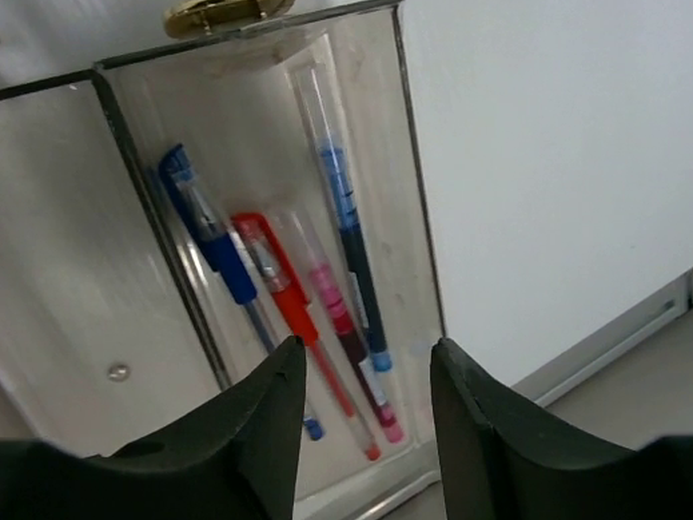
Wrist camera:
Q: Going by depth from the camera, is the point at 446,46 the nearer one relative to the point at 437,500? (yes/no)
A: yes
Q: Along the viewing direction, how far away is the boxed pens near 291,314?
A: 228 millimeters
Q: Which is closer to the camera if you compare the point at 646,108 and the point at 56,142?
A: the point at 56,142
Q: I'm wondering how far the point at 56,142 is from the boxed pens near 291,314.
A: 107 millimeters
